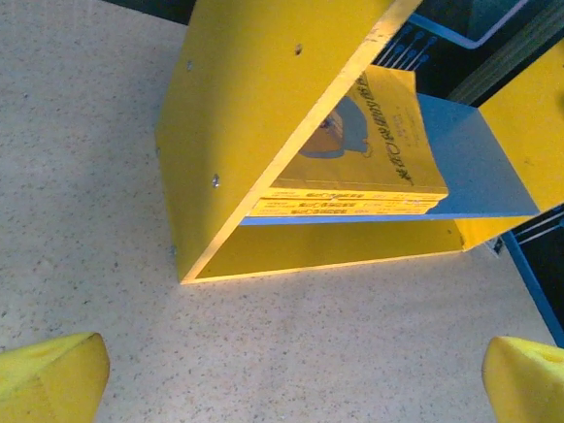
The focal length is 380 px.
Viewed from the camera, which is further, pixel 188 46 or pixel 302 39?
pixel 188 46

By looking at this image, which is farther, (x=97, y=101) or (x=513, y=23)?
(x=513, y=23)

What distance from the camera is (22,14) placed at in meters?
0.463

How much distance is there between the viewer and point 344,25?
0.172 m

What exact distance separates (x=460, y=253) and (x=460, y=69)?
0.441 meters

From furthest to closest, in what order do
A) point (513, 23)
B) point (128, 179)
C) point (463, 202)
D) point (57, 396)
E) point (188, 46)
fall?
point (513, 23) > point (463, 202) > point (128, 179) > point (188, 46) > point (57, 396)

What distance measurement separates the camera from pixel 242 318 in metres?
0.402

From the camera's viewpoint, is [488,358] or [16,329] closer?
[488,358]

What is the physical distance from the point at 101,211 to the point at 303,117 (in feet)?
0.906

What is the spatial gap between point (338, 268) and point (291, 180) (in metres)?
0.254

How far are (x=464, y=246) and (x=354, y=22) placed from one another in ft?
1.894

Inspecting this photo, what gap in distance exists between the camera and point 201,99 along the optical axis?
1.076ft

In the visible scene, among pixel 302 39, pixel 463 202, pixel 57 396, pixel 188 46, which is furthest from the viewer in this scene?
pixel 463 202

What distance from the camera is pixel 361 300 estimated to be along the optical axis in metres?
0.492

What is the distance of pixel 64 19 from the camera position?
0.490 meters

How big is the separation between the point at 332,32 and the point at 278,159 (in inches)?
3.06

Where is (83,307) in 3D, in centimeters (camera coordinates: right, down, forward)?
(-17.7, 8.6, 33.7)

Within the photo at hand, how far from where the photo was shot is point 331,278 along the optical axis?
48.6 centimetres

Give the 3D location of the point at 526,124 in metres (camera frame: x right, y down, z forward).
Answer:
(0.371, -0.132, 0.563)

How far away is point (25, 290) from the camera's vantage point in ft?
1.060

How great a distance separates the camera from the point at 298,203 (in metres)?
0.292

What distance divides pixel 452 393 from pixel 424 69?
0.639 metres

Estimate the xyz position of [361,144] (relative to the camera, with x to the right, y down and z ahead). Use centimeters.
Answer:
(7.1, -6.0, 33.5)
